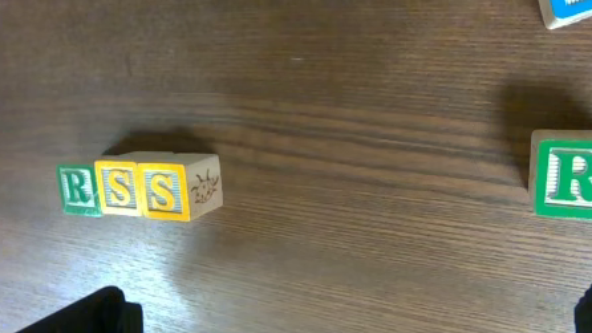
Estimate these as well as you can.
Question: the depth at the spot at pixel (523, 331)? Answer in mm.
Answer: About 198 mm.

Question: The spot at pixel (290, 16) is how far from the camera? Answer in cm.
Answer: Maybe 21.7 cm.

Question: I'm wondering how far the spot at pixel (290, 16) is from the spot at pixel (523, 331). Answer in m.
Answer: Just about 0.193 m.

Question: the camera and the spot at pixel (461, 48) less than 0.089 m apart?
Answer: no

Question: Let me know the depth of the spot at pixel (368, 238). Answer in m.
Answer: 0.222 m.

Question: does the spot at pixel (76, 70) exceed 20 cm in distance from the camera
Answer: yes

